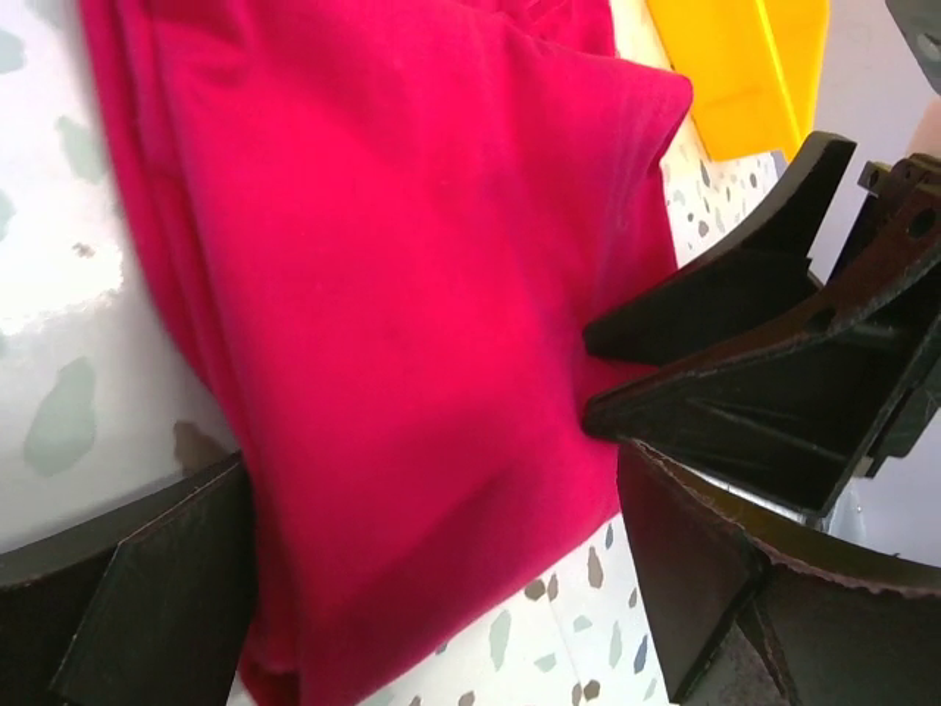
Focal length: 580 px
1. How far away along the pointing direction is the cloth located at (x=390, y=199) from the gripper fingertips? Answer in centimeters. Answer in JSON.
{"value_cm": 5.7}
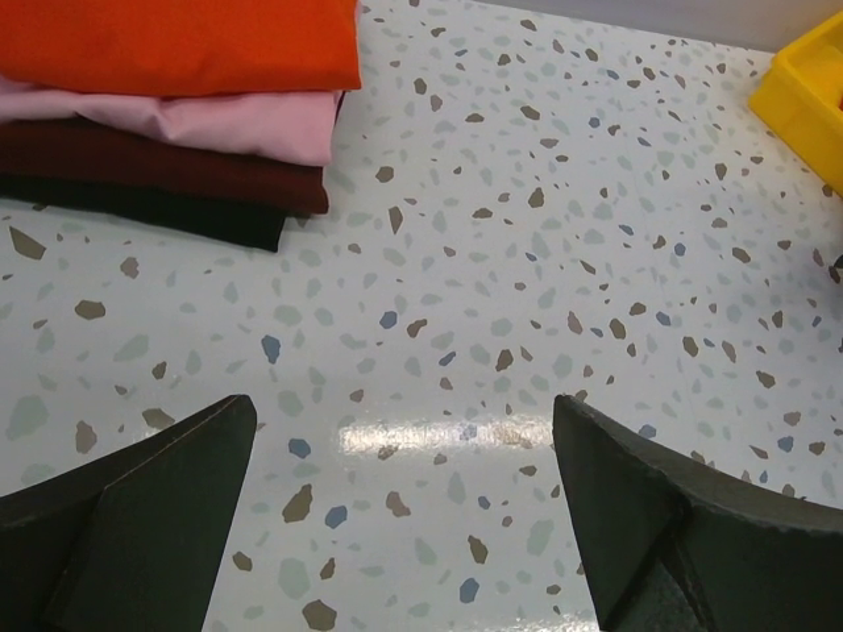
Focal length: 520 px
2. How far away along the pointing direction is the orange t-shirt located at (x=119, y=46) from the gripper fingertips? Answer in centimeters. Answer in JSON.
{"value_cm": 25.4}
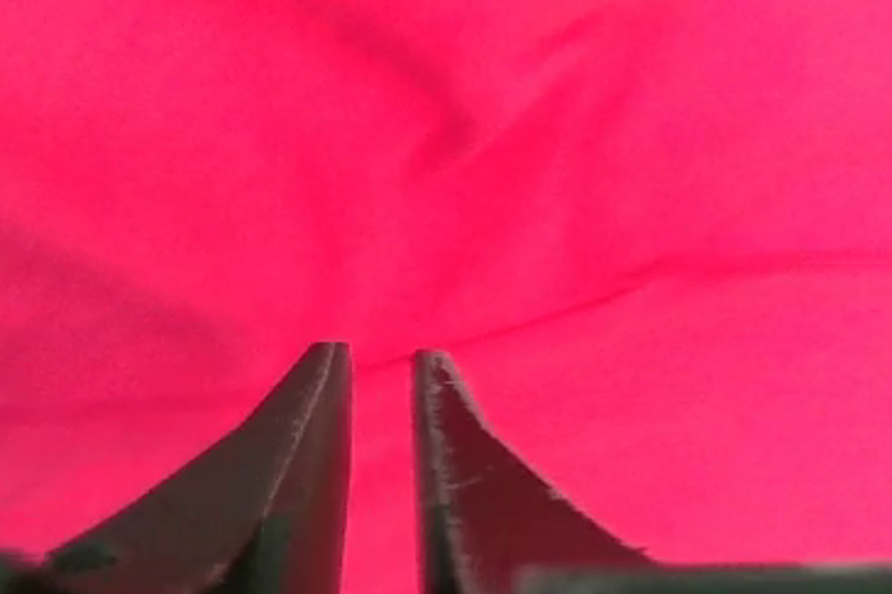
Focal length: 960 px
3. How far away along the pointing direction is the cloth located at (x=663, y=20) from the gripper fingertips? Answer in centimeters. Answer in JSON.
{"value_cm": 10.7}
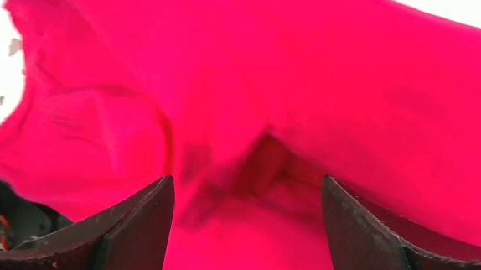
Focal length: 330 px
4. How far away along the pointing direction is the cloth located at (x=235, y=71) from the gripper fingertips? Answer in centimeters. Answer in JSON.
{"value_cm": 4.8}
